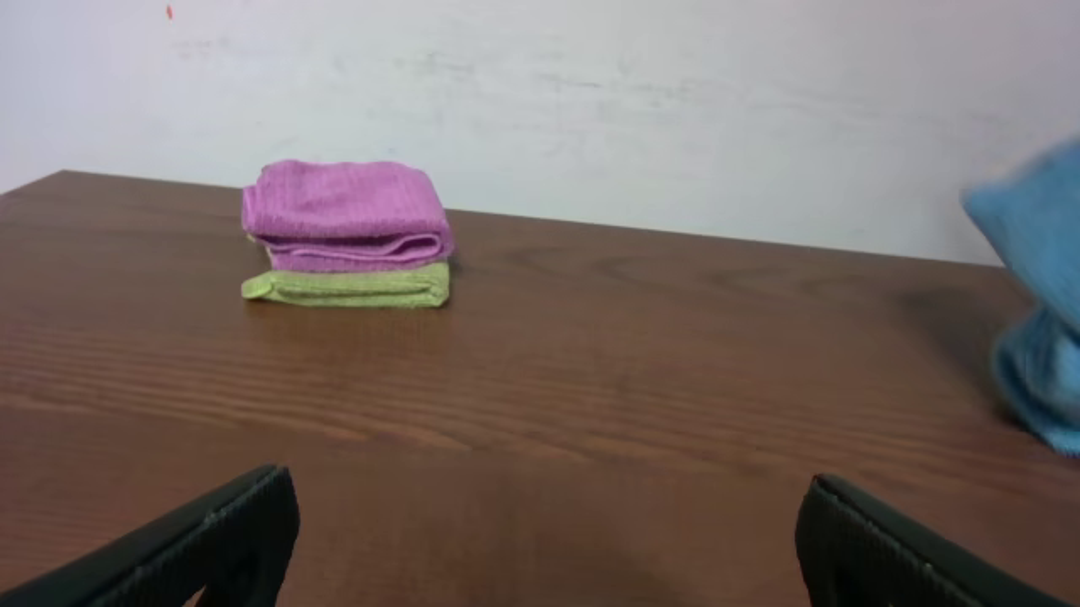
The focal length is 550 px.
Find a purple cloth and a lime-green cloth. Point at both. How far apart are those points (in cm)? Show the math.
Purple cloth: at (346, 216), depth ~ 43.1 cm
Lime-green cloth: at (410, 287), depth ~ 43.9 cm
Gap in the image plane ~ 7.4 cm
Depth gap = 43.9 - 43.1 = 0.8 cm
Straight-line distance = sqrt(gap in the image plane**2 + depth gap**2) = sqrt(7.4**2 + 0.8**2) = 7.4 cm
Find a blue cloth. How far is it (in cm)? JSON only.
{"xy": [1025, 209], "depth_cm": 33.7}
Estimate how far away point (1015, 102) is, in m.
0.574
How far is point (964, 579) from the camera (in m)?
0.060
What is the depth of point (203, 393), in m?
0.342
